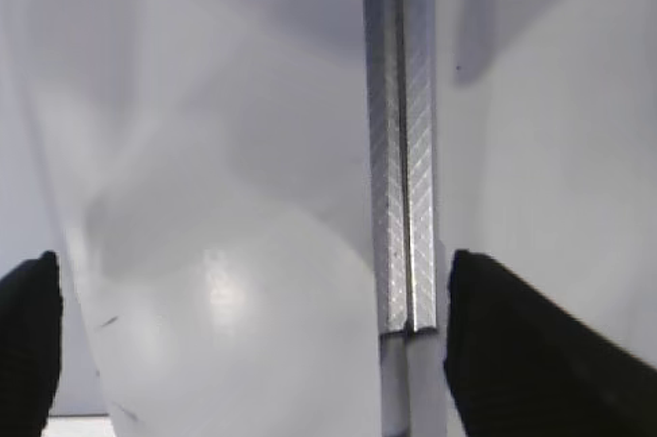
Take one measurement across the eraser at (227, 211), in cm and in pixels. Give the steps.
Actual size ≈ 6.1 cm
Edge pixels: (63, 220), (369, 205)
Size in pixels = √((369 - 63)² + (220 - 205)²) = 306 px
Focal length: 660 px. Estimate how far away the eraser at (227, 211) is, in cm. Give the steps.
Depth = focal length × actual size / size in pixels = 660 × 6.1 / 306 = 13.2 cm
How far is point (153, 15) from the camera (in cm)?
12.1
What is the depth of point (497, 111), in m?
0.160
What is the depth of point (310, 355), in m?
0.140
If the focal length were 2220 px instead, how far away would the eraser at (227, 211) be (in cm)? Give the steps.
Depth = focal length × actual size / size in pixels = 2220 × 6.1 / 306 = 44.3 cm
